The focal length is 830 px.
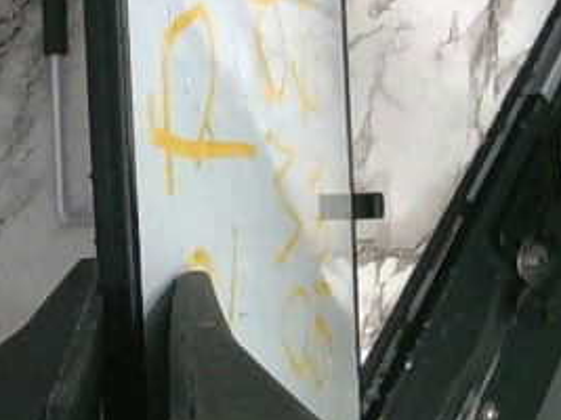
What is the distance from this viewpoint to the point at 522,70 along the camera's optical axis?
0.544m

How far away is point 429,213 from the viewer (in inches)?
19.08

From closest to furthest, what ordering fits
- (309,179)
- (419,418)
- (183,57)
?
(183,57)
(309,179)
(419,418)

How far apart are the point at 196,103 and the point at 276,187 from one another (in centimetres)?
8.0

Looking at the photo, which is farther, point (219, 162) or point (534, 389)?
point (534, 389)

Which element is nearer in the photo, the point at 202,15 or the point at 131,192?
the point at 131,192

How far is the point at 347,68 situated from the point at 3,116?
174 millimetres

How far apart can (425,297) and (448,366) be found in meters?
0.045

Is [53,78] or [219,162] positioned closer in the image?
[219,162]

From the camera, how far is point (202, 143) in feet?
0.535

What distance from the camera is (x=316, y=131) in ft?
1.008

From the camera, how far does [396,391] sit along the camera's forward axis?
46.5 centimetres

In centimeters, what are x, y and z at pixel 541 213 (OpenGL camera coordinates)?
(16.0, -0.2, -53.9)

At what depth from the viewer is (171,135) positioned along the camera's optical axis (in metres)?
0.143

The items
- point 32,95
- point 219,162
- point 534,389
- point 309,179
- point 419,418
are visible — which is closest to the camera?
point 219,162

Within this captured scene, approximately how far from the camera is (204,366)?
0.097 m

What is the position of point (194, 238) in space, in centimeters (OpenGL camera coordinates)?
(-1.7, -0.5, -15.5)

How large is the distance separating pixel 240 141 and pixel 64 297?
3.22 inches

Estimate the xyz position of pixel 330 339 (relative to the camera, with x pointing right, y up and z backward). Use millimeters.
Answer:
(19, -50, -329)

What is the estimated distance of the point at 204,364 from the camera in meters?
0.098

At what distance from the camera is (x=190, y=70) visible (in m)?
0.156

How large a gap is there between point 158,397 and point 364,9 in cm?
35.7

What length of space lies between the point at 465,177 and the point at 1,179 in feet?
0.956
